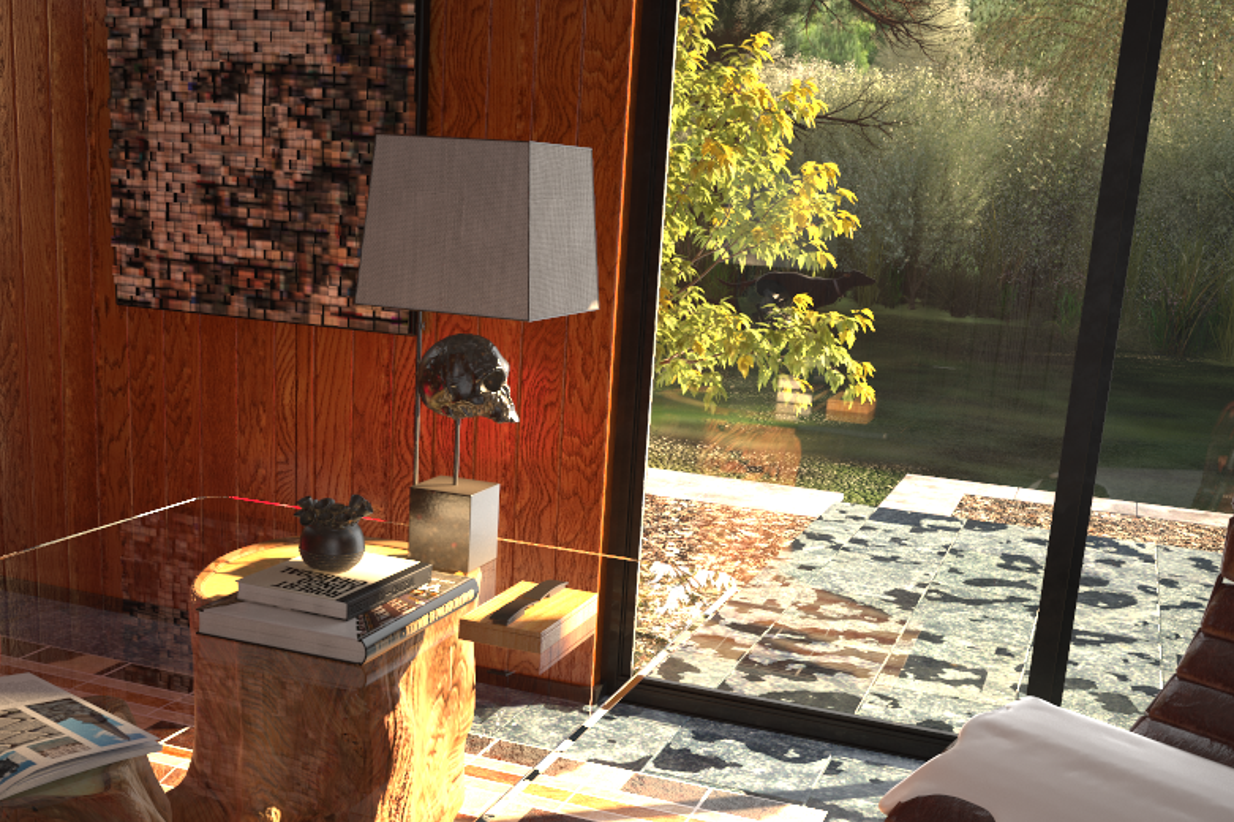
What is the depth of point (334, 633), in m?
2.157
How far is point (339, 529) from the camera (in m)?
2.116
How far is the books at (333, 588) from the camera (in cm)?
217.7
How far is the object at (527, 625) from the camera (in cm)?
218.8
